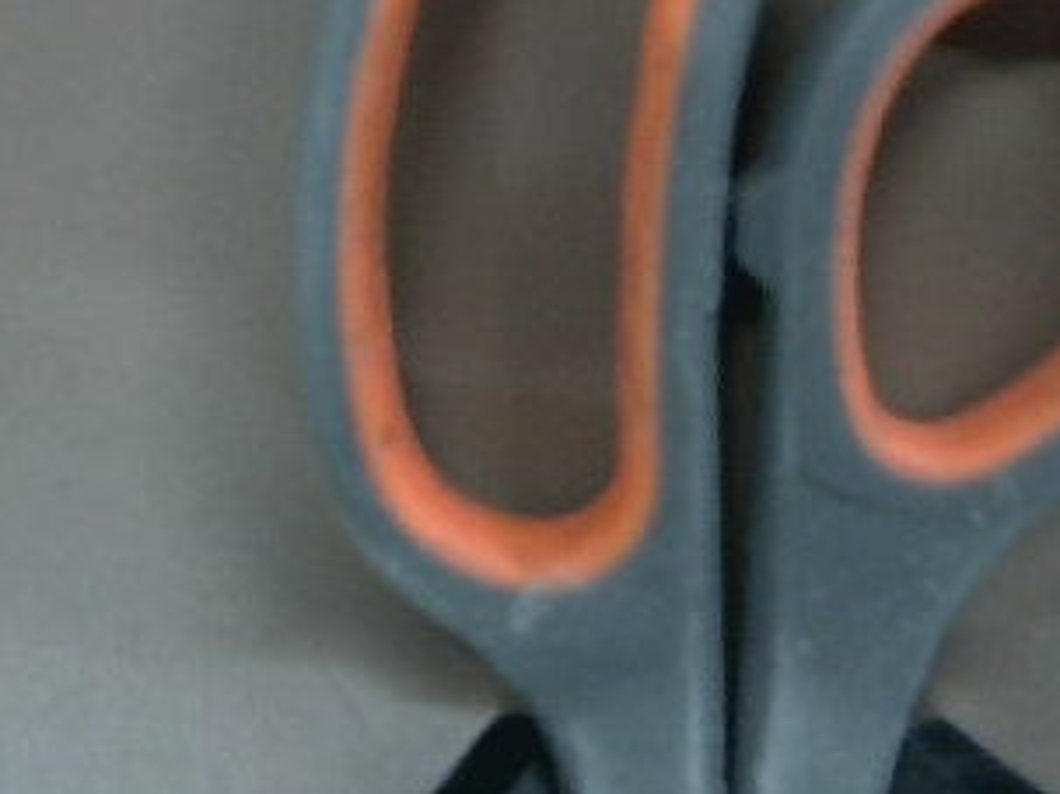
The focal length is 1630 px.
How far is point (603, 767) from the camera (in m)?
0.128
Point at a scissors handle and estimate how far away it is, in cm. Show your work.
Pixel: (592, 603)
Edge pixels: (301, 324), (717, 348)
Apparent size = √((717 − 301)² + (348 − 324)²) = 417 px
Real size ≈ 3.4 cm
Depth = focal length × real size ÷ apparent size = 1630 × 3.4 ÷ 417 = 13.3 cm
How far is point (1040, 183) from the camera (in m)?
0.135
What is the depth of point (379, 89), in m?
0.132
